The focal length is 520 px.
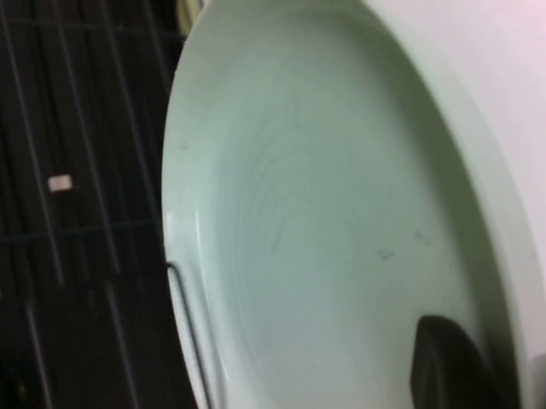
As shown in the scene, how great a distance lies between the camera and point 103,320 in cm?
29.9

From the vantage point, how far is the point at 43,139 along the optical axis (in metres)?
0.299

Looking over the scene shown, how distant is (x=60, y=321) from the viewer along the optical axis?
0.932 ft

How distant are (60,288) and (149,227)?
0.064 meters

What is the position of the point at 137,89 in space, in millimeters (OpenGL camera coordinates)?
(-88, 83, -341)

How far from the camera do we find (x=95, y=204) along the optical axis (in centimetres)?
30.9

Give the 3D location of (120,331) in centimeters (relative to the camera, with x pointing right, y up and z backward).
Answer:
(-8.8, -6.8, -30.4)

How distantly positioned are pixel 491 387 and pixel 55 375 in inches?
9.79

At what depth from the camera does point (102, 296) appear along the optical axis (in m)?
0.301

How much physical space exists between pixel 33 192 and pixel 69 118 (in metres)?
0.051

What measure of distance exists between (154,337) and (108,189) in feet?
0.310

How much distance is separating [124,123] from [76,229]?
0.076m

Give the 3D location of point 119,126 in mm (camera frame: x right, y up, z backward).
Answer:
(-96, 56, -328)

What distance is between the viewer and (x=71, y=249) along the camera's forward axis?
295 mm

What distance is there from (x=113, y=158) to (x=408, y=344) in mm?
241

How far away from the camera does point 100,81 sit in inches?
12.86

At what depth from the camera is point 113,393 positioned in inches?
11.58

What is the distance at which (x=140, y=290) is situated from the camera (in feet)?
1.037
